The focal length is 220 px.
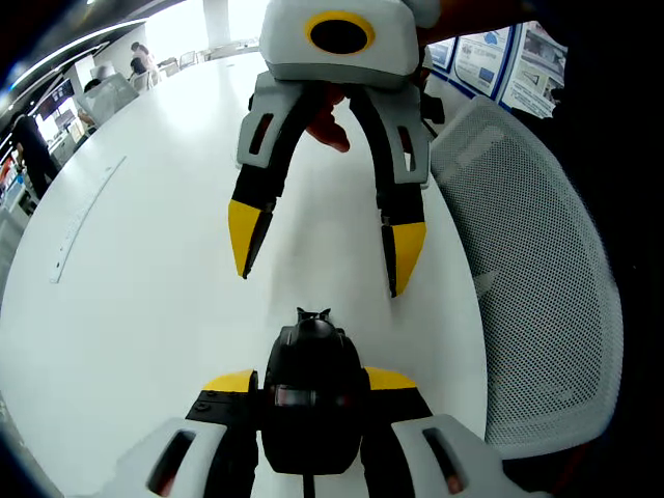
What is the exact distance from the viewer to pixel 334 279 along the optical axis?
0.620 feet

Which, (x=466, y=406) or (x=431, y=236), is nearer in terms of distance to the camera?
(x=466, y=406)

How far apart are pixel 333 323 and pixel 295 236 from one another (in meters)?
0.090

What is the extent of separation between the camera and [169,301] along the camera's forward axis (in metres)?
0.170

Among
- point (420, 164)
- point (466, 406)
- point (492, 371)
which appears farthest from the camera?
point (492, 371)

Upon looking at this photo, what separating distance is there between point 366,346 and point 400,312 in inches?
1.66

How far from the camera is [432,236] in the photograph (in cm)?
21.8

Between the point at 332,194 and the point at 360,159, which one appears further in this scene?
the point at 360,159

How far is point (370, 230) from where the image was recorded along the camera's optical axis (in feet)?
0.706

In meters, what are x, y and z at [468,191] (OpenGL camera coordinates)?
(0.209, 0.100, -0.244)

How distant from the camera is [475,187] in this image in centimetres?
23.2

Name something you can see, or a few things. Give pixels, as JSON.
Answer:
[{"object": "small metal hook", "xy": [313, 314]}]

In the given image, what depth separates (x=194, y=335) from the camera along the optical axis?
158mm

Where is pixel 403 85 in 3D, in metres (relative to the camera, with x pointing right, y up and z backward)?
(0.047, 0.100, -0.086)

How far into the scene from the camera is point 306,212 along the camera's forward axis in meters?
0.223

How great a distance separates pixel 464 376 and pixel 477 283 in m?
0.122

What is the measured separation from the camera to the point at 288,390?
0.238 ft

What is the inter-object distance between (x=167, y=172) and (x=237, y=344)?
0.927 feet
